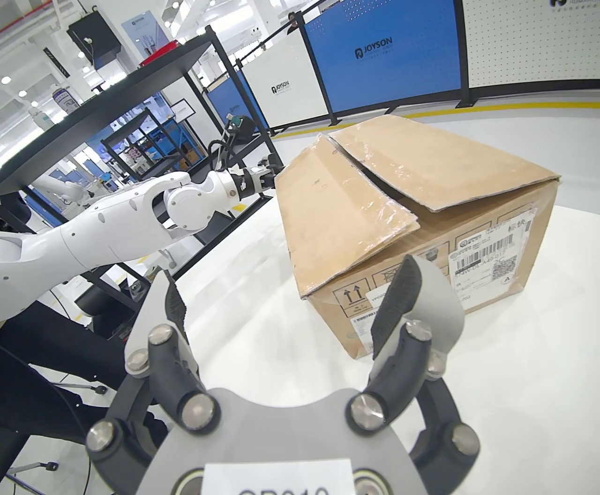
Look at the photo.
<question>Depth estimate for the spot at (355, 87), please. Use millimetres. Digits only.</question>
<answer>2301</answer>
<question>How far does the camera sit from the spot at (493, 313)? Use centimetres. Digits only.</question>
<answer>27.0</answer>
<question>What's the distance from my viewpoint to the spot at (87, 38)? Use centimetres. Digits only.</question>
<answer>245.4</answer>
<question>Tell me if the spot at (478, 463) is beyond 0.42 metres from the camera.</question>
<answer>No</answer>
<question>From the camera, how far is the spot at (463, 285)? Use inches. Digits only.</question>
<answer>9.5</answer>
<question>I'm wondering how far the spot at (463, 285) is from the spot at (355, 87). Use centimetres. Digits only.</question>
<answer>278.7</answer>
